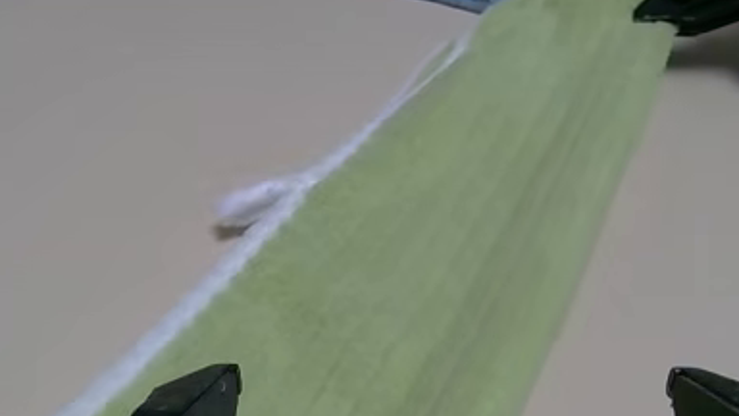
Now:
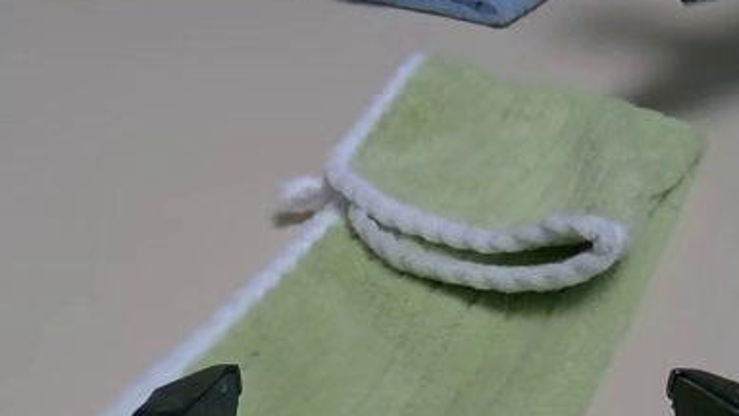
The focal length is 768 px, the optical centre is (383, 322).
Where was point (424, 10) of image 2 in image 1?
out of view
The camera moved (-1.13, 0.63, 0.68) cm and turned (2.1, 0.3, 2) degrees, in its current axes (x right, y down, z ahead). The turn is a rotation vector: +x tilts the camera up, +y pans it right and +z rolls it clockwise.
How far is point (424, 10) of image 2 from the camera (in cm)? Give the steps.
In image 1: out of view, so can't triangulate
Depth ≈ 38.5 cm
